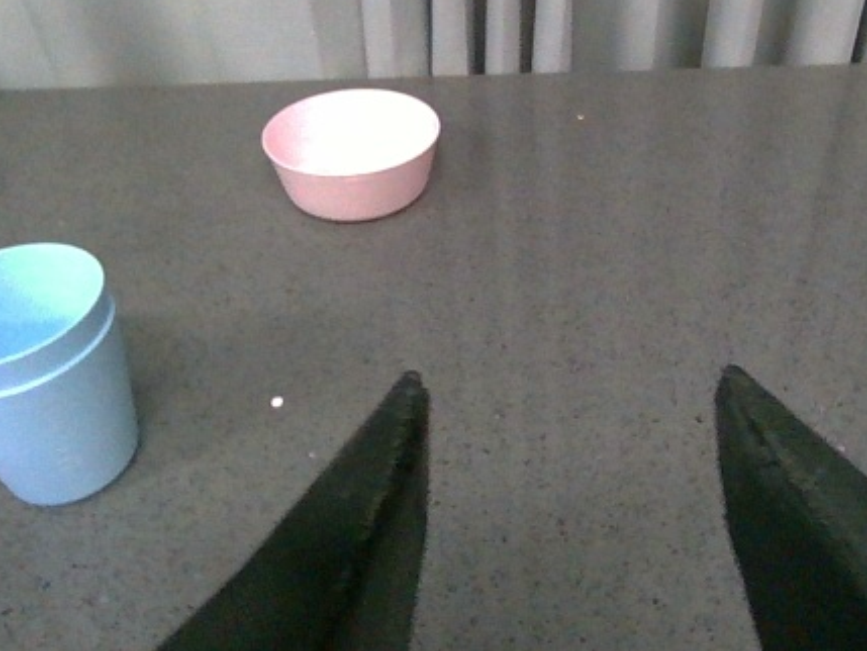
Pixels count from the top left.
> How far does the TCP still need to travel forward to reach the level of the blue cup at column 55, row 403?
~15.9 cm
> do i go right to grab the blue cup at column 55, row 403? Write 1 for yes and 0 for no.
0
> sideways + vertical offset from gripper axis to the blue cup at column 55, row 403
left 18.6 cm, then down 15.5 cm
